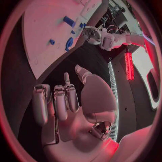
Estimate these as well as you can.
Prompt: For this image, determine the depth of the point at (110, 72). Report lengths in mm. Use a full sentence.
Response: Looking through the camera, the point at (110, 72) is about 2268 mm away.

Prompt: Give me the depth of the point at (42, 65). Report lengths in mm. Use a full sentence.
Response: The camera sees the point at (42, 65) at a depth of 150 mm.

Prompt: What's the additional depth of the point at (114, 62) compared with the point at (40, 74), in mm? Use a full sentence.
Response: Seen from the camera, the point at (114, 62) lies further off than the point at (40, 74) by about 2092 mm.

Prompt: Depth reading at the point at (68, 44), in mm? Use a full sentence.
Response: As far as I can tell, the point at (68, 44) is 251 mm from the camera.

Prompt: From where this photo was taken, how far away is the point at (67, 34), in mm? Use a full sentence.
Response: The scene depth at the point at (67, 34) is 176 mm.

